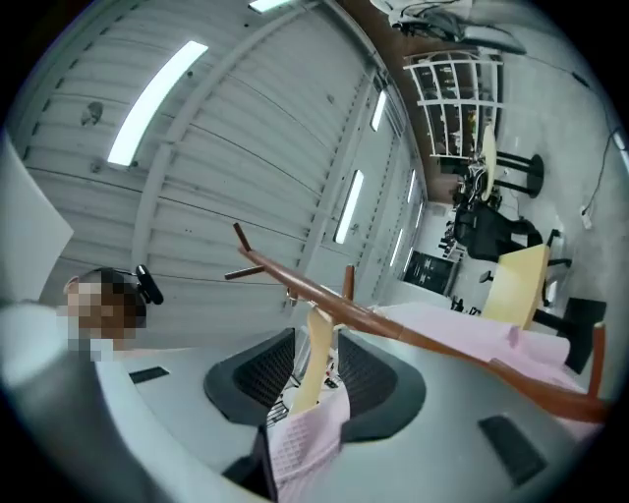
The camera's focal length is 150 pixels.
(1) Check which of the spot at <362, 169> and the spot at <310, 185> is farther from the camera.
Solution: spot at <362, 169>
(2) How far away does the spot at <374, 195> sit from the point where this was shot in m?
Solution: 3.32
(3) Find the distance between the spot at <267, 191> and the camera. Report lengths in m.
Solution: 1.64
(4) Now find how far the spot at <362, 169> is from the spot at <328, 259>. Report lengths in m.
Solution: 1.97
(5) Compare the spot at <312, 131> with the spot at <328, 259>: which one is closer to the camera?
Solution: spot at <312, 131>
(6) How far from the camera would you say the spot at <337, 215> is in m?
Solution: 2.55
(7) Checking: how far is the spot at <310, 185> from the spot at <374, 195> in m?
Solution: 2.06
